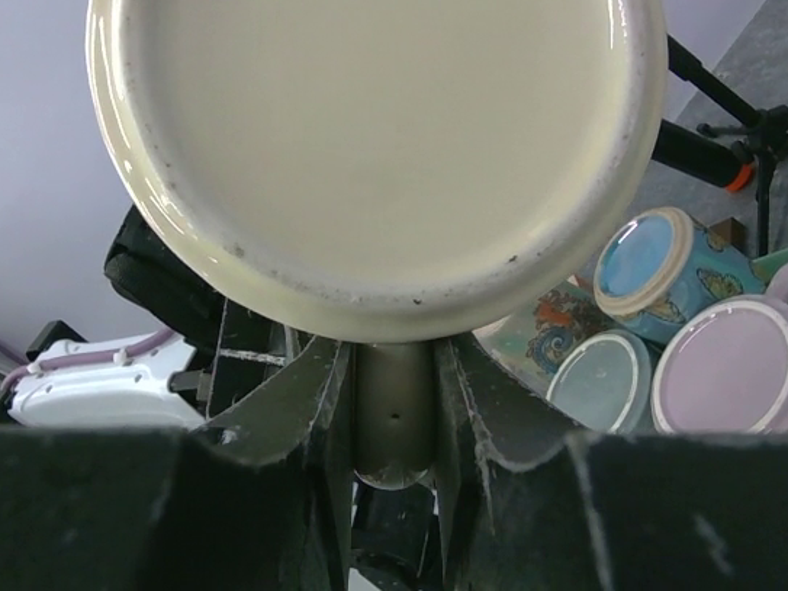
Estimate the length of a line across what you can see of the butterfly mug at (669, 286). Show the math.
Actual size ≈ 8.0 cm
Opposite edges: (634, 331), (712, 232)
Size in the image = sqrt((712 - 634)^2 + (331 - 232)^2) = 126 px
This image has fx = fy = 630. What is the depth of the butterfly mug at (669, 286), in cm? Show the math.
Distance = focal length * actual size / size in the image = 630 * 8.0 / 126 = 40.0 cm
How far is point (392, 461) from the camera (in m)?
0.117
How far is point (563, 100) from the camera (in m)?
0.109
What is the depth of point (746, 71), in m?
0.619
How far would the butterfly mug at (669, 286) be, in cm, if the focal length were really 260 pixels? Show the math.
Distance = focal length * actual size / size in the image = 260 * 8.0 / 126 = 16.5 cm
